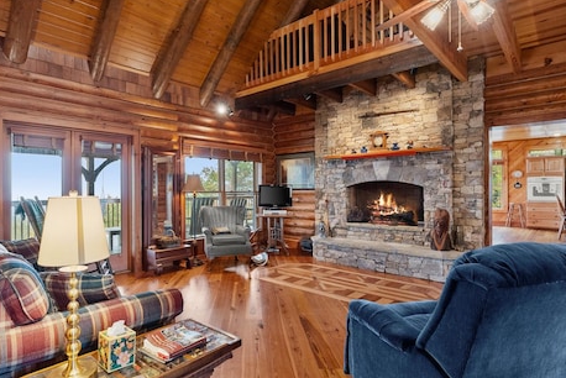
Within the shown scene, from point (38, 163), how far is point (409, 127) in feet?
18.2

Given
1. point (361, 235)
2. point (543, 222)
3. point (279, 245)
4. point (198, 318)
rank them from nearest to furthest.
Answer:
point (198, 318)
point (361, 235)
point (279, 245)
point (543, 222)

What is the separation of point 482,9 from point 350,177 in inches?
148

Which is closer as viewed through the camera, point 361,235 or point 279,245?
point 361,235

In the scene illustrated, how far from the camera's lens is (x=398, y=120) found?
18.5 ft

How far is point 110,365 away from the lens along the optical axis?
4.47 feet

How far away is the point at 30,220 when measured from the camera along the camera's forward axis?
11.3 ft

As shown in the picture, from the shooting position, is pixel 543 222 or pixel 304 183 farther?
pixel 543 222

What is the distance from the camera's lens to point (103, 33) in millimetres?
4211

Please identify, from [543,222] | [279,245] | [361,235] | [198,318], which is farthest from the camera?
[543,222]

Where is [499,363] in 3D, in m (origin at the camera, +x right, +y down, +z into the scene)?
(0.91, 0.74, 1.48)

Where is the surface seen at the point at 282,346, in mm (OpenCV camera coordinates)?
(-14, 1319, 2781)

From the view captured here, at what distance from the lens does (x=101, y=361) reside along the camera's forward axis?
1407 millimetres

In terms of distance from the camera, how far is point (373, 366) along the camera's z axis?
1880 mm

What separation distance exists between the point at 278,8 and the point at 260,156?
2861 mm

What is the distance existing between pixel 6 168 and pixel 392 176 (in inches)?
220

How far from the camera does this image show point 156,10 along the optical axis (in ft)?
15.2

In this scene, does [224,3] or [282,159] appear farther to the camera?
[282,159]

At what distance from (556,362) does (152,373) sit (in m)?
1.87

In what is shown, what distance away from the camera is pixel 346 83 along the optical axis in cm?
494

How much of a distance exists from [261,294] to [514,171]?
910 centimetres

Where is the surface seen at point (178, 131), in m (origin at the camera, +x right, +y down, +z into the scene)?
(-1.87, -1.02, 5.75)

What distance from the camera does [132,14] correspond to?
450 centimetres
